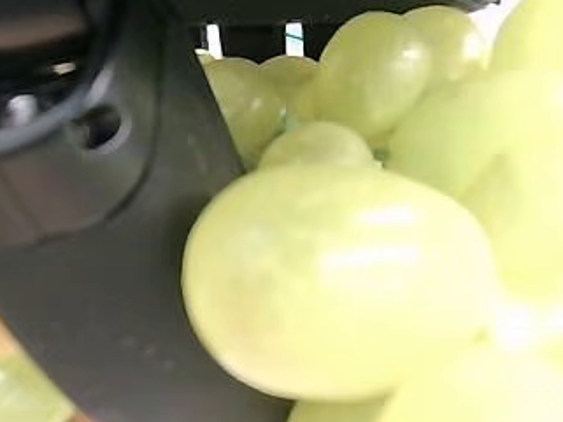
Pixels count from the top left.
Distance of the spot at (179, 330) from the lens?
I'd estimate 7.4 centimetres.
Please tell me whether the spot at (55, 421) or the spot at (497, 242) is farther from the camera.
That's the spot at (55, 421).
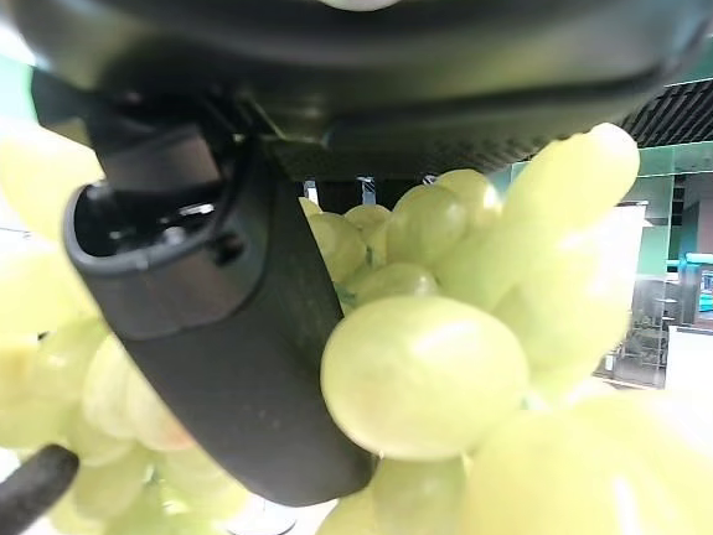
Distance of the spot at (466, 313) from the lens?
I'd estimate 6.0 centimetres.
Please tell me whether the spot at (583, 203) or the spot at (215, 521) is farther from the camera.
That's the spot at (215, 521).
